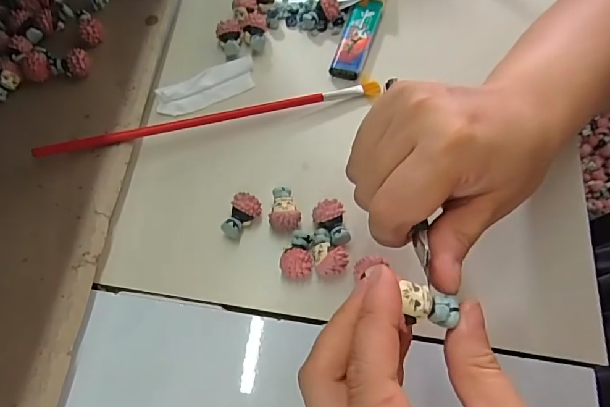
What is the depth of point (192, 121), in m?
0.311
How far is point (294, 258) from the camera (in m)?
0.264
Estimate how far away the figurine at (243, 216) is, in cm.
28.8
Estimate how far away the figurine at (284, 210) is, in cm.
28.7
